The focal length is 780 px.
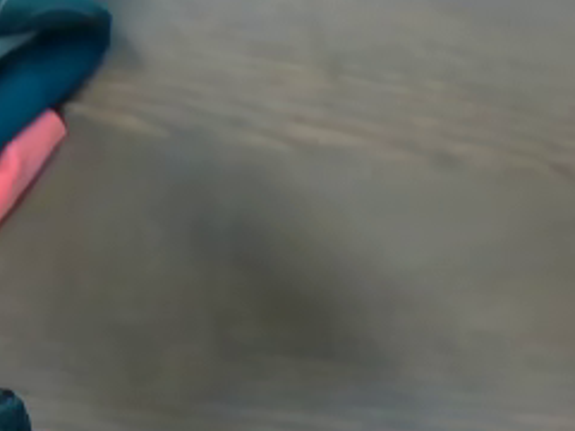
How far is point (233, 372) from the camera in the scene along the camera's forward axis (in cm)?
40.5

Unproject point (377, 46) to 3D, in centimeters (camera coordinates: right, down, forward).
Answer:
(6.2, -11.7, 52.9)

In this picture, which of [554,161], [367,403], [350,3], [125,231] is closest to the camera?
[367,403]

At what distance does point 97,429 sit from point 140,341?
1.80 inches

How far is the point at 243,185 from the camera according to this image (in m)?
0.462

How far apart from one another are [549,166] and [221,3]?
24.7cm

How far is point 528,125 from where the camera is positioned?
1.663 feet

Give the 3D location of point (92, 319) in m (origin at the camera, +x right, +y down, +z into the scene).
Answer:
(-0.096, 0.051, 0.413)

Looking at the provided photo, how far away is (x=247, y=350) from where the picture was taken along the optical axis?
411mm

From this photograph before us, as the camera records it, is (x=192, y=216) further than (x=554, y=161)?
No

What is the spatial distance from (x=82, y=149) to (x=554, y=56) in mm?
329

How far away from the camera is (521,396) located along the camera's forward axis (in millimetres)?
412

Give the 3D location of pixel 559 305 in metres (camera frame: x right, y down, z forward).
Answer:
(0.158, 0.053, 0.442)

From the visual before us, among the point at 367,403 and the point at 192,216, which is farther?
the point at 192,216

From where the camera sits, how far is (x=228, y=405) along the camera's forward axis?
39.7 centimetres

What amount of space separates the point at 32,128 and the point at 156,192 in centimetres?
7.3

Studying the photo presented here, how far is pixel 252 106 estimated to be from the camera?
491 mm

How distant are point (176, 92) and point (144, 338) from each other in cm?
16.0

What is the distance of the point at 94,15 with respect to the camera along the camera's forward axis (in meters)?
0.388

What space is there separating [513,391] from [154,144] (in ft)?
0.810

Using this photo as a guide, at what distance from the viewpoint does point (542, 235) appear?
46.4 cm

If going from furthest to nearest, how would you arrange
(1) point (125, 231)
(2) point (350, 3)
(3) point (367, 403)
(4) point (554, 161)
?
(2) point (350, 3)
(4) point (554, 161)
(1) point (125, 231)
(3) point (367, 403)

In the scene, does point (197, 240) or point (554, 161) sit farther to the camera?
point (554, 161)
